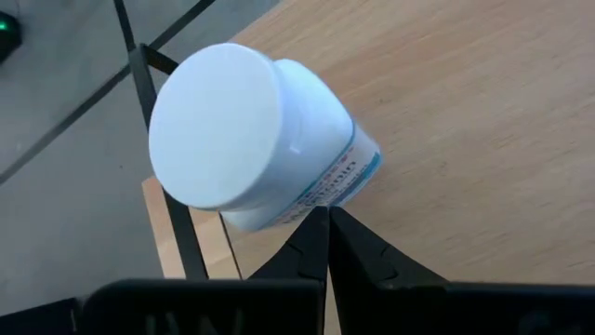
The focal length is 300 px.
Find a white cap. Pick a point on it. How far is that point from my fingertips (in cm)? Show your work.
Where the fingertips would meet: at (327, 223), depth ≈ 11.0 cm
White cap: at (216, 131), depth ≈ 7.4 cm
Ahead = object depth - fingertip depth = 7.4 - 11.0 = -3.6 cm
Right of the fingertips ≈ -3.1 cm
Down from the fingertips ≈ -2.9 cm
Total distance = √(ahead² + right² + down²) = √((-3.6)² + (-3.1)² + (-2.9)²) = 5.6 cm
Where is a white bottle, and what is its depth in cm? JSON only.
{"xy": [263, 153], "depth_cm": 6.9}
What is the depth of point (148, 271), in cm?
122.1
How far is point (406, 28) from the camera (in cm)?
12.9
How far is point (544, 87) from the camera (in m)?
0.107
